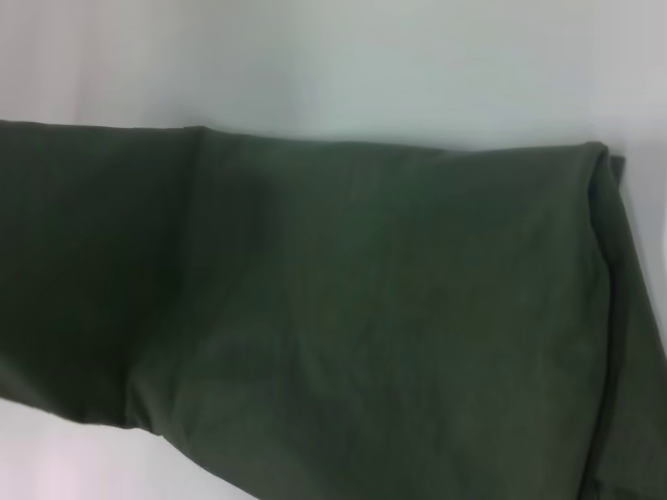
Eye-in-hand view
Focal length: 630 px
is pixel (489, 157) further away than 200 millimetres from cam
Yes.

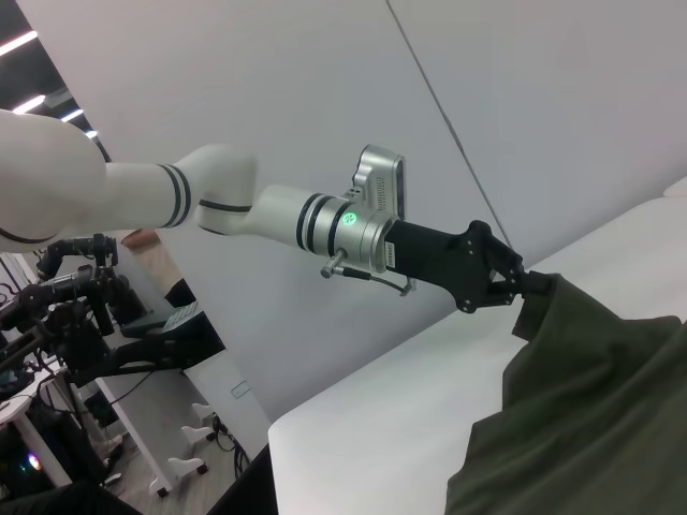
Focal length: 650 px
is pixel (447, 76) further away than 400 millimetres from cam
Yes.

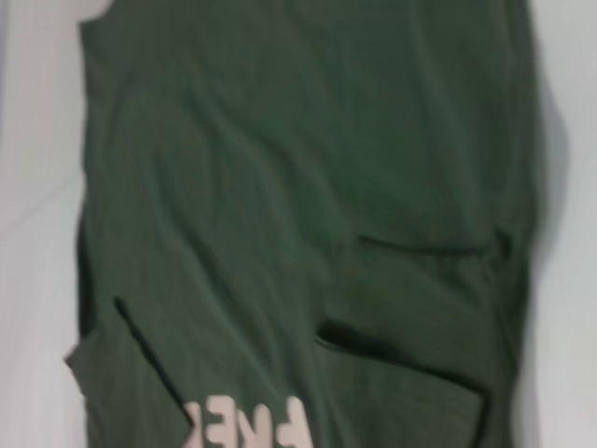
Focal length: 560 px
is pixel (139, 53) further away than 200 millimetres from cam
Yes.

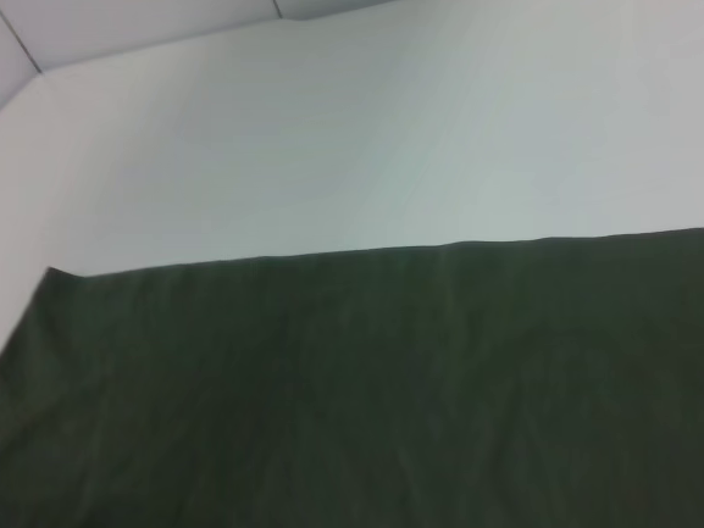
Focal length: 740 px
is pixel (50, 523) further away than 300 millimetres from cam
Yes.

